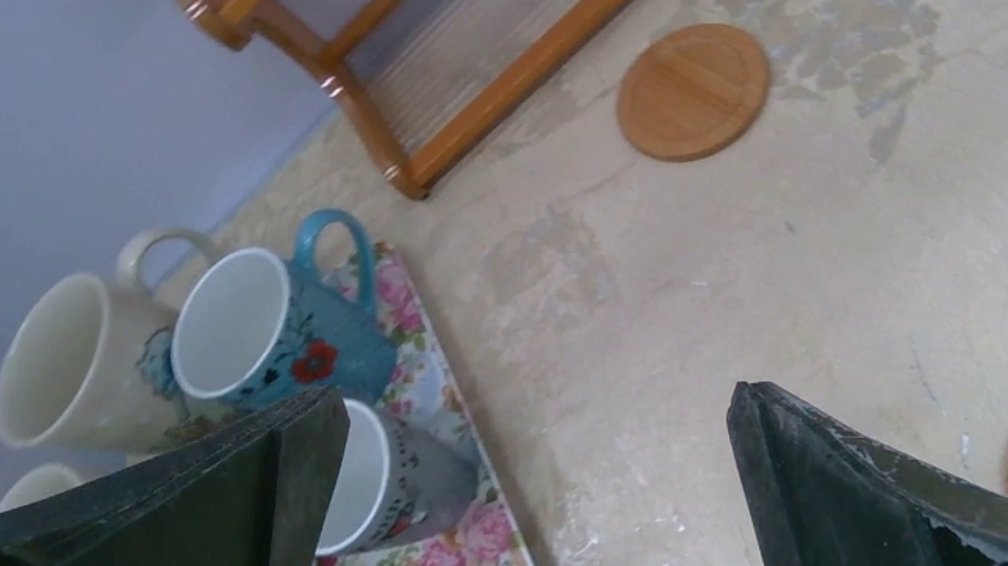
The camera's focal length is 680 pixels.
Question: gripper aperture needed for the smooth wooden coaster seen at (691, 99), in inches? Round it. Number only.
Answer: 4

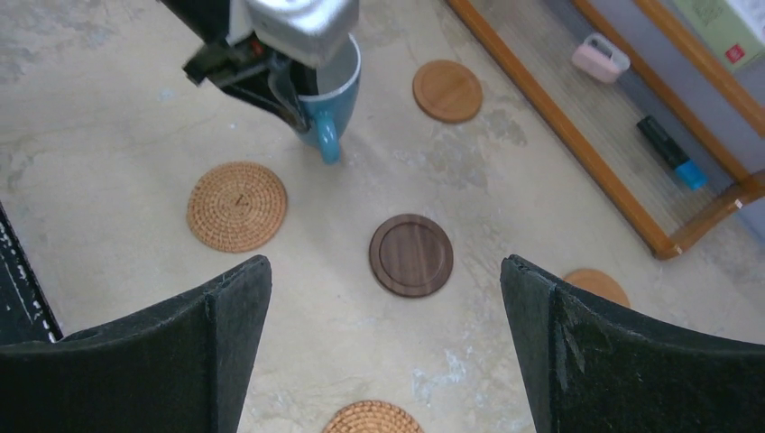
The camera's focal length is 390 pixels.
Question: gripper aperture needed for the dark coaster seen at (410, 245), in inches? Round it. Number only.
Answer: 3

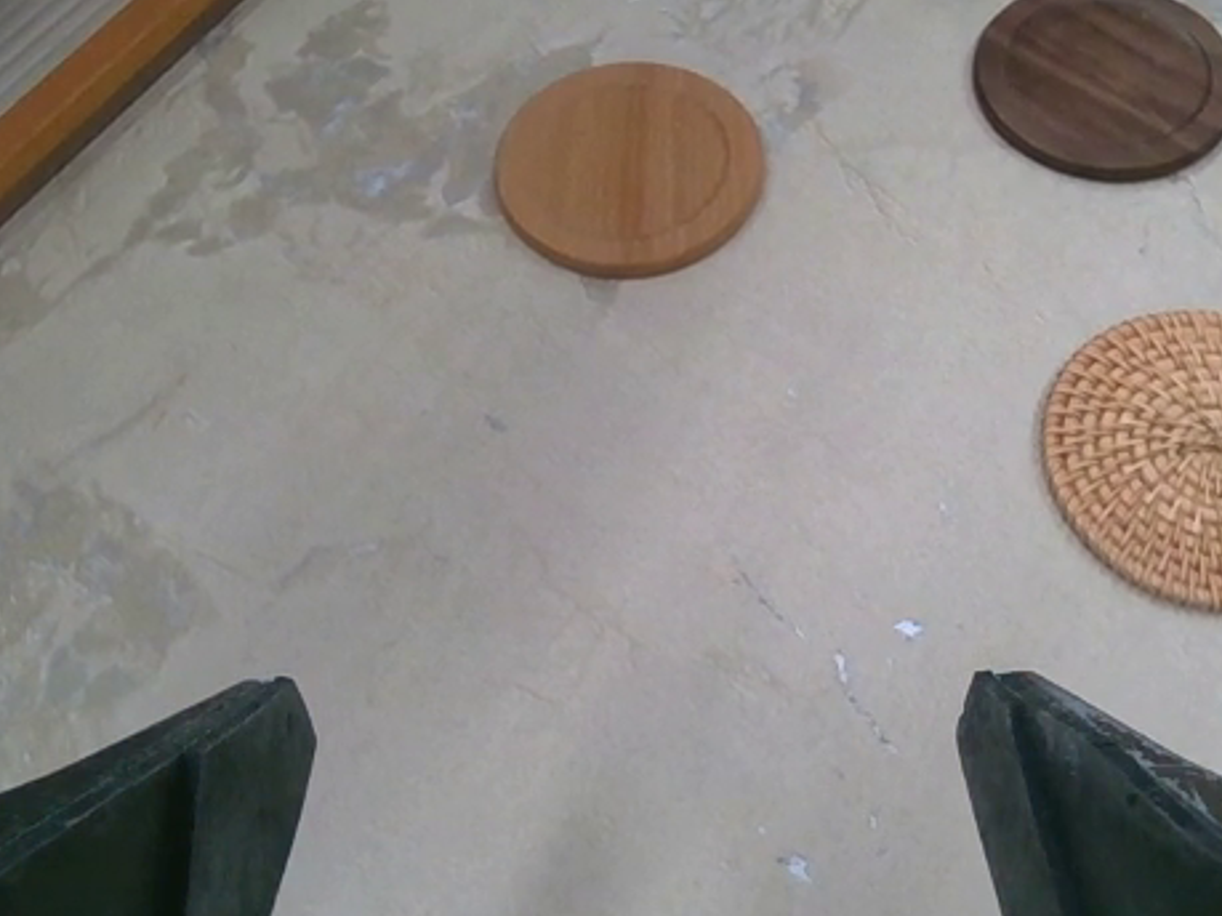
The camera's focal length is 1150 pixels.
Question: gripper aperture needed for the round tan wooden coaster seen at (629, 166), in inches? Round it. Number only.
Answer: 4

